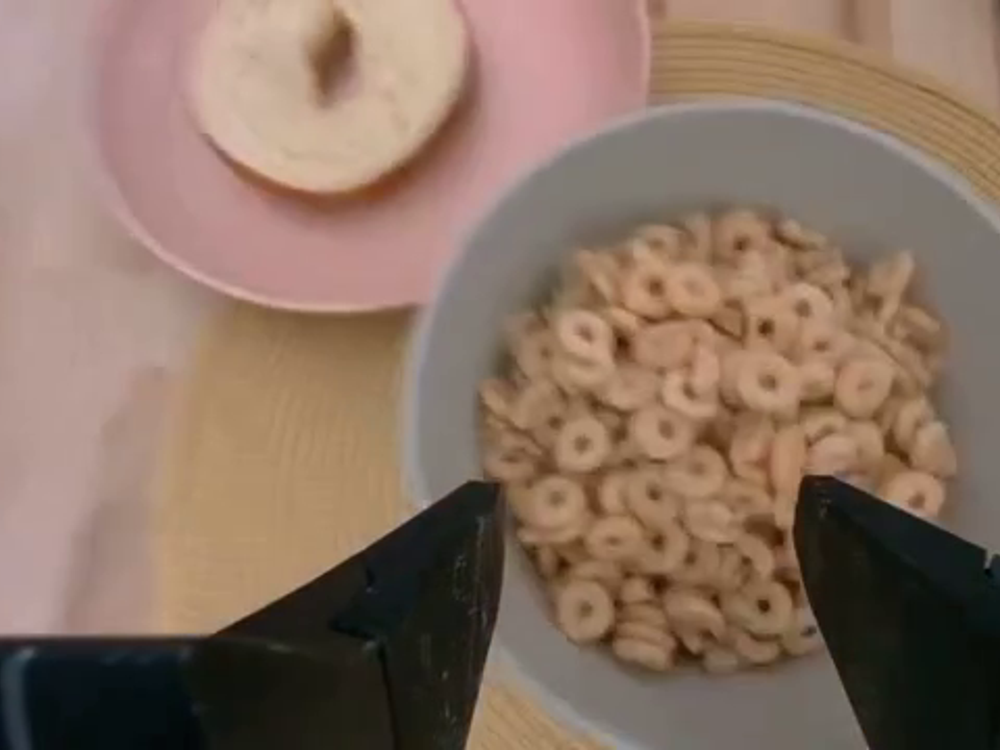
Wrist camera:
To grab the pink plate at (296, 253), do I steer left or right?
left

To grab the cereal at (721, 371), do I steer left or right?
right

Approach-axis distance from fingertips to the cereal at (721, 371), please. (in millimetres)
roughly 66 mm

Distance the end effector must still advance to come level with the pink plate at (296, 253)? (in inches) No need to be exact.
roughly 5 in

